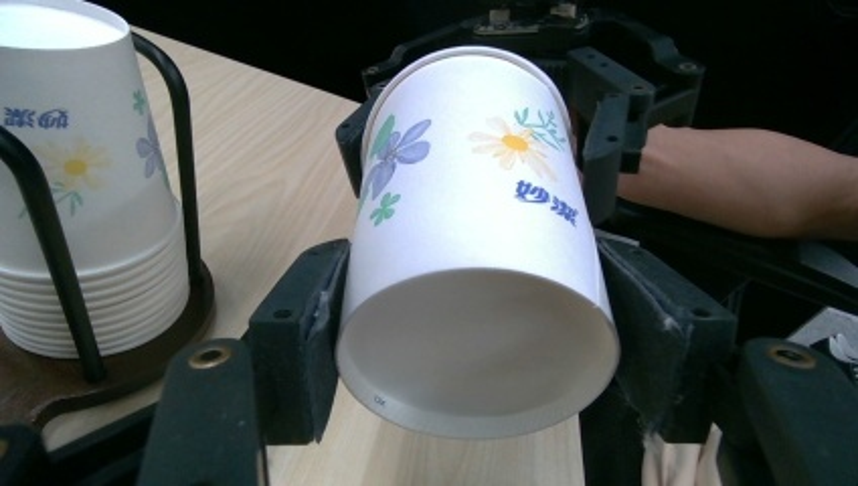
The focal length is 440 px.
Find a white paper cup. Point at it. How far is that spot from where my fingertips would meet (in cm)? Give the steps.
Where the fingertips would meet: pixel (466, 272), depth ≈ 11.4 cm
White paper cup: pixel (478, 347), depth ≈ 7.4 cm
Forward = object depth - fingertip depth = 7.4 - 11.4 = -4.0 cm
Right of the fingertips ≈ -0.1 cm
Down from the fingertips ≈ 1.0 cm
Distance = √(forward² + right² + down²) = √((-4.0)² + (-0.1)² + 1.0²) = 4.1 cm
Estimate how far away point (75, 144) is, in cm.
13.9
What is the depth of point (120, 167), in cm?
15.3
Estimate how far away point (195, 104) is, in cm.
40.2
